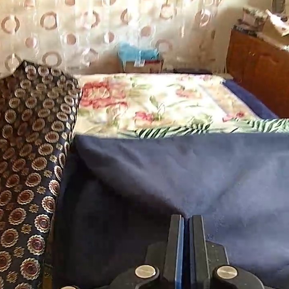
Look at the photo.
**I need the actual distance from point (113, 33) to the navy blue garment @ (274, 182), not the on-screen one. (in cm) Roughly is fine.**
That's roughly 188 cm.

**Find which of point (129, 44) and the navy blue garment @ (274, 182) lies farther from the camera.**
Looks like point (129, 44).

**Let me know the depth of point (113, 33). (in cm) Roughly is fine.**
It's 184 cm away.

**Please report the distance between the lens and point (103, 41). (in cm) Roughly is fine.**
Looks like 186 cm.

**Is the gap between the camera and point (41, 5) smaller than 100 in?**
yes

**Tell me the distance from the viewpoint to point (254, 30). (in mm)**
Estimated at 1787 mm.

